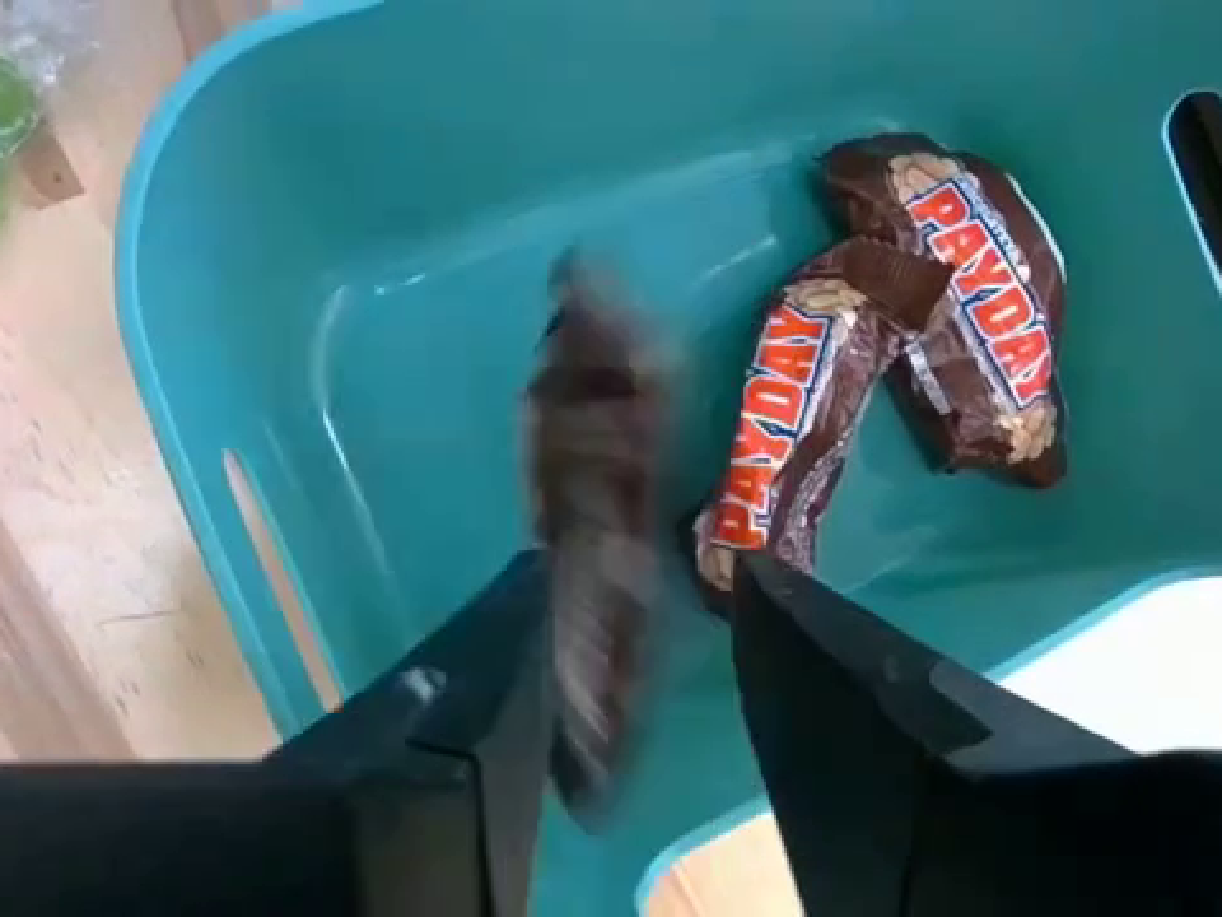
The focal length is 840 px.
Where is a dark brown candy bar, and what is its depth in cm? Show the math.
Location: (925, 199)
Edge pixels: (916, 136), (1028, 483)
Apparent size = √((1028 − 916)² + (483 − 136)²) = 365 px
Real size ≈ 8.9 cm
Distance from the camera = focal length × real size / apparent size = 840 × 8.9 / 365 = 20.5 cm
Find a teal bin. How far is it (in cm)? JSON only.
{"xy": [398, 143], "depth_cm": 14.5}
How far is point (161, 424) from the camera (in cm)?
10.1
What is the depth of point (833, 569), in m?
0.205
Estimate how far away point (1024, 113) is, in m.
0.192
